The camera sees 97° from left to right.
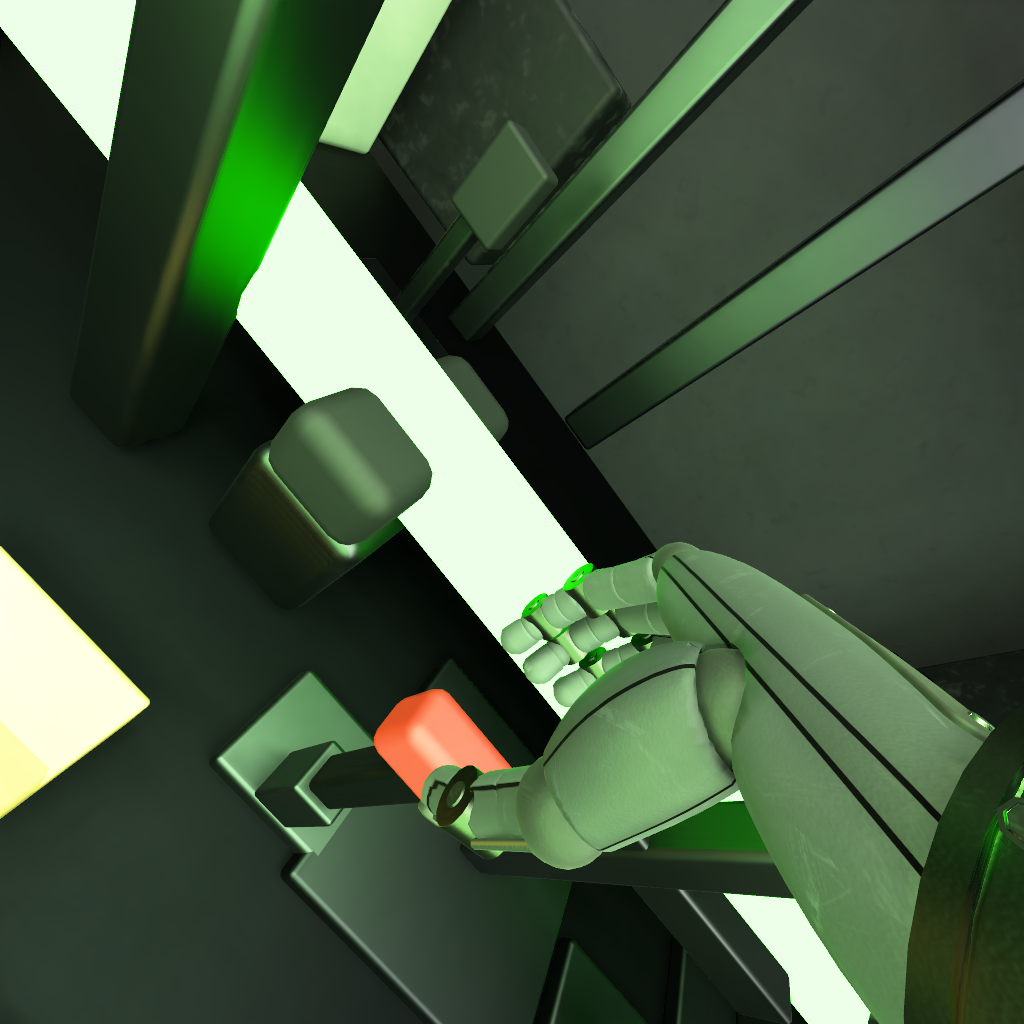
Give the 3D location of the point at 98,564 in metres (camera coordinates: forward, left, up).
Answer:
(0.332, 0.304, -0.039)

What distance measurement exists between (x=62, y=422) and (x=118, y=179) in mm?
215

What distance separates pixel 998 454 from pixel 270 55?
1.981 metres

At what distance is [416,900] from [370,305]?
45.8cm

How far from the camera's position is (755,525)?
1.776 meters

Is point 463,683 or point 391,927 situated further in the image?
point 463,683

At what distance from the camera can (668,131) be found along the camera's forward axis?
58.1 centimetres

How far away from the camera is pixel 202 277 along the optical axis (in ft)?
0.875

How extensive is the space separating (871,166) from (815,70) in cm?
28.6

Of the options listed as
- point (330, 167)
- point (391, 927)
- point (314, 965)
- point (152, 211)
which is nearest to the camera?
point (152, 211)

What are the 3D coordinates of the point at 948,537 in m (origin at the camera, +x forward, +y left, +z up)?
(1.526, -1.478, -0.086)

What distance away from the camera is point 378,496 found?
0.903 feet

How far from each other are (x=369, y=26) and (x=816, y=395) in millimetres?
1694

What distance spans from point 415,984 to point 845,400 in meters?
1.776

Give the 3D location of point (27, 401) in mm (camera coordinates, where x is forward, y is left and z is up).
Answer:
(344, 370, 84)

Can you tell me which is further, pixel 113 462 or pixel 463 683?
pixel 463 683

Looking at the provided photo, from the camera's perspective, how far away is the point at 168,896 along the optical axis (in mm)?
285

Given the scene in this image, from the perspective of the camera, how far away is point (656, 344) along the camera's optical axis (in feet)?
5.349

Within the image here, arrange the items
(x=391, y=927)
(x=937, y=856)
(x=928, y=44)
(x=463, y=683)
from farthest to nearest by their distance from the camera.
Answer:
(x=928, y=44), (x=463, y=683), (x=391, y=927), (x=937, y=856)

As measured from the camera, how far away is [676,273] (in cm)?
150.8

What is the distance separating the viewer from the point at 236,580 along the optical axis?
0.392 metres

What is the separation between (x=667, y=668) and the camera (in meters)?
0.075

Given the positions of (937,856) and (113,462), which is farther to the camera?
(113,462)
